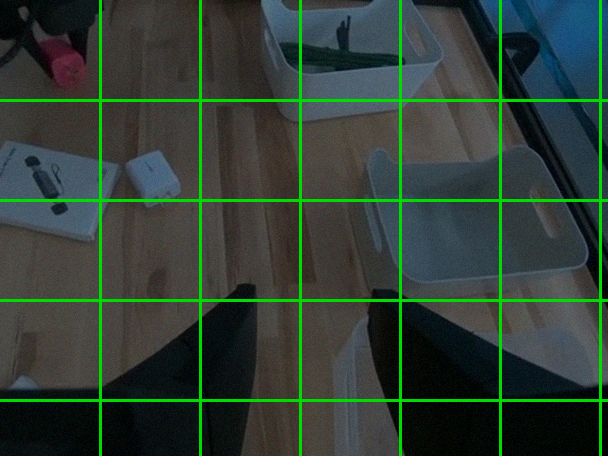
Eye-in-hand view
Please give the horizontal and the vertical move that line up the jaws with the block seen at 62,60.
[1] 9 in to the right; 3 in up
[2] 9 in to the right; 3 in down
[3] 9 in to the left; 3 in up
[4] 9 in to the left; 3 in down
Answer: 3
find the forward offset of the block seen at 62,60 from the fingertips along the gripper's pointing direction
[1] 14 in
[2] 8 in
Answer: 1
